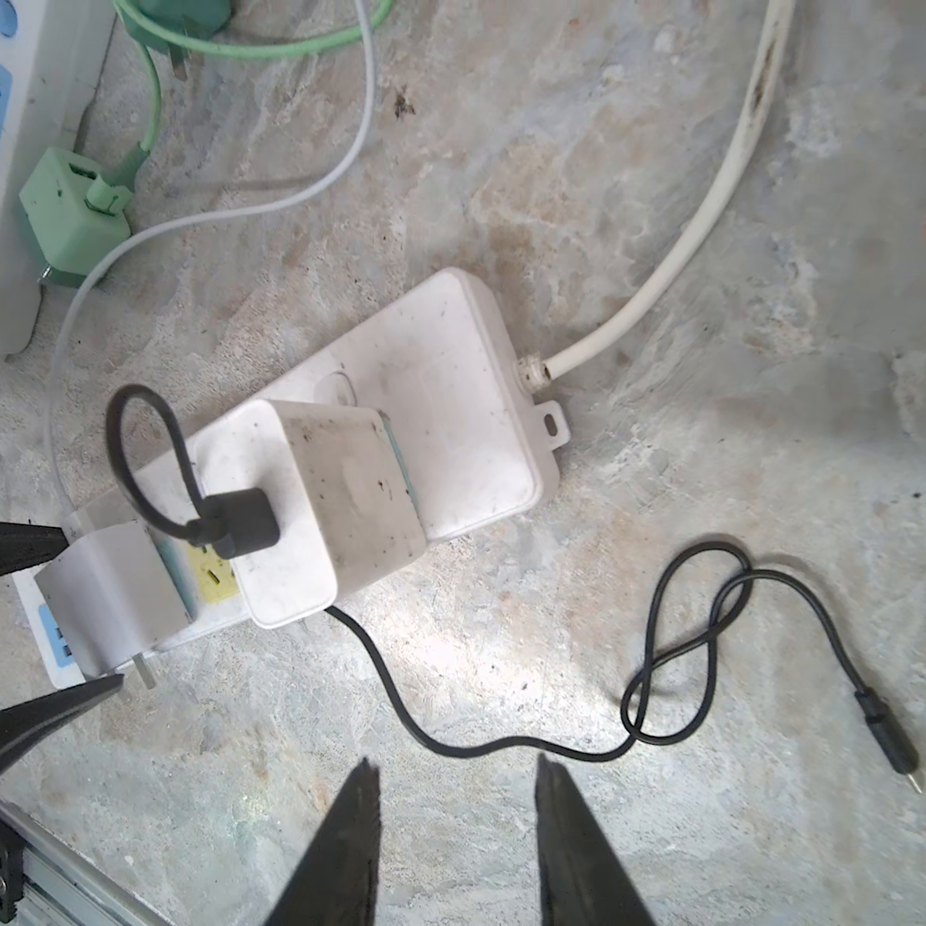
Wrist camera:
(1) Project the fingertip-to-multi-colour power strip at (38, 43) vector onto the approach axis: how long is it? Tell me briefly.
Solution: The multi-colour power strip at (38, 43): 23.3 centimetres.
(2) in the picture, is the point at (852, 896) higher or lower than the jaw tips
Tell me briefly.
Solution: In the picture, the point at (852, 896) appears lower than the jaw tips.
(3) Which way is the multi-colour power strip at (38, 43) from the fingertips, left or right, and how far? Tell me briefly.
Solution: Close to 19.5 centimetres to the left.
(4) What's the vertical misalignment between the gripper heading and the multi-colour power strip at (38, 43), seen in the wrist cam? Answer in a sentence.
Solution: I'd say 15.3 centimetres up.
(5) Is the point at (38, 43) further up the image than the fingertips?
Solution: Yes.
